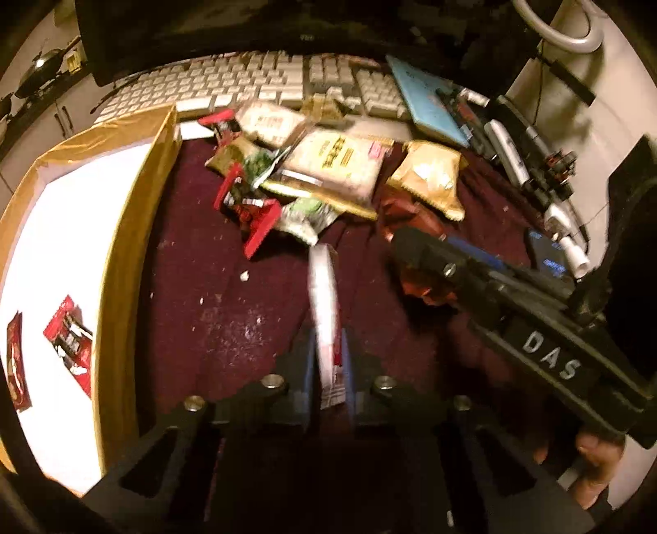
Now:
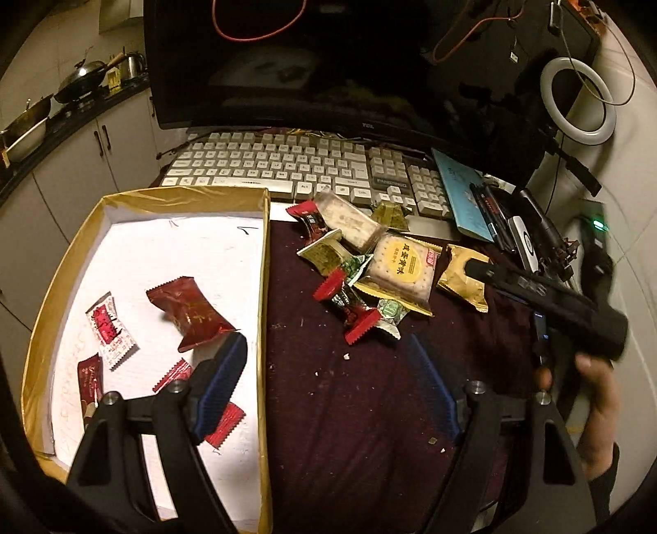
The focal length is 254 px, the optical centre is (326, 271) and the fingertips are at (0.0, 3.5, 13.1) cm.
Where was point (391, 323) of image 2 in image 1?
[303, 222]
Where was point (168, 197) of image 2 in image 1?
[87, 141]
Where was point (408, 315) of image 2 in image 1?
[340, 218]
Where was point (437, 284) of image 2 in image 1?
[387, 182]
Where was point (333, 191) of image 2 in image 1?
[256, 97]
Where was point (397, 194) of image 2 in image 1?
[337, 95]
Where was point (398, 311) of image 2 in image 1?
[321, 210]
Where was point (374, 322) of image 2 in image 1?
[274, 222]
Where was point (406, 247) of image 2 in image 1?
[340, 139]
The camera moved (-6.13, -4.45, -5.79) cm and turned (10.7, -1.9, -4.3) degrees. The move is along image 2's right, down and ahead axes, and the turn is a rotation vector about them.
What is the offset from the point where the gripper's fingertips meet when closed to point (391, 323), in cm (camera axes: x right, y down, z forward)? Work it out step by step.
In image 1: (303, 222)
Lens distortion: small
With the camera's turn undone = (303, 222) rotated by (-10.7, 1.9, 4.3) degrees = (314, 269)
Parallax in x = 314 − 391 = -77 px
Pixels from centre = 314 − 326 = -12 px
Depth = (focal length × move right − pixels from centre × move ahead) / parallax = (254 × (-6.13) − (-12) × (-5.79)) / (-77) = (-1557.02 − 69.48) / (-77) = -1626.5 / (-77) = 21.1 cm
Right of the camera ≈ 5.7 cm
Down from the camera ≈ 4.5 cm
Offset = (right, down, depth) − fingertips = (5.7, 4.5, 21.1) − (0.0, 3.5, 13.1) = (5.7, 1.0, 8.0) cm
If I closed now, would that point be between the fingertips? no
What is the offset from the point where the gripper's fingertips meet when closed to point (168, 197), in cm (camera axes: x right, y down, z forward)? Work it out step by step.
In image 1: (87, 141)
Lens distortion: too large to triangulate
Depth ≈ 24.5 cm
Right of the camera ≈ -18.4 cm
Down from the camera ≈ -8.6 cm
Offset = (right, down, depth) − fingertips = (-18.4, -8.6, 24.5) − (0.0, 3.5, 13.1) = (-18.4, -12.1, 11.4) cm
If I closed now, would that point be between the fingertips? no
